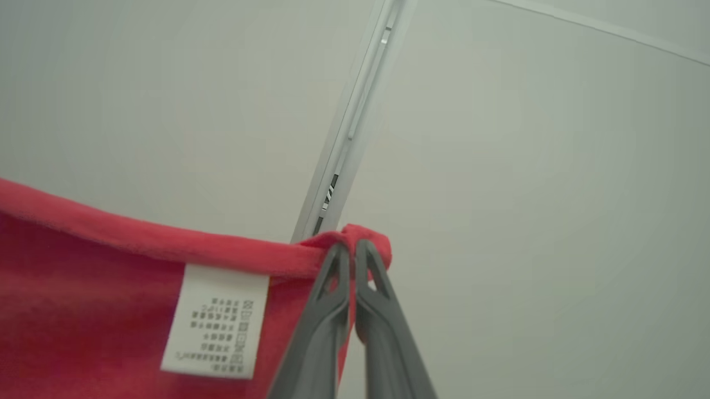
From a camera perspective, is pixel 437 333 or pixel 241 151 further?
pixel 241 151

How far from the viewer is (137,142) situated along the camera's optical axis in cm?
66.5

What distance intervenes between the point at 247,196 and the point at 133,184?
260 millimetres

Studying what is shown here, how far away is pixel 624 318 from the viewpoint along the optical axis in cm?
50.2

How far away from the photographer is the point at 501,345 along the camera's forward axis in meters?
0.527

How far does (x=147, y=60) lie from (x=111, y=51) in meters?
0.098

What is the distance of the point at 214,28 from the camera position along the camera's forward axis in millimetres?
668

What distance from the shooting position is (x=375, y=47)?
597mm

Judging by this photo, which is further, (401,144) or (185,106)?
(185,106)

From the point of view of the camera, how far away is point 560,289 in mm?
523

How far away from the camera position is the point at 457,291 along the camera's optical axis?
54.9cm

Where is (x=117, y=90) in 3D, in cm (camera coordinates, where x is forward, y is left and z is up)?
(68.5, 51.7, 23.8)

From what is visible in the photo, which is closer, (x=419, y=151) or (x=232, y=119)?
(x=419, y=151)

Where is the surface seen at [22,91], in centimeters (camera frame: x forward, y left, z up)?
(72.2, 79.0, 25.9)

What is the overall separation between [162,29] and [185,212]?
400 mm

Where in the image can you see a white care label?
[215, 320]

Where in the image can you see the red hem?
[130,237]

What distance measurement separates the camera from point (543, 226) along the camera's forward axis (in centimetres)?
54.0

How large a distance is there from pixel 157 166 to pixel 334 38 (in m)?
0.444
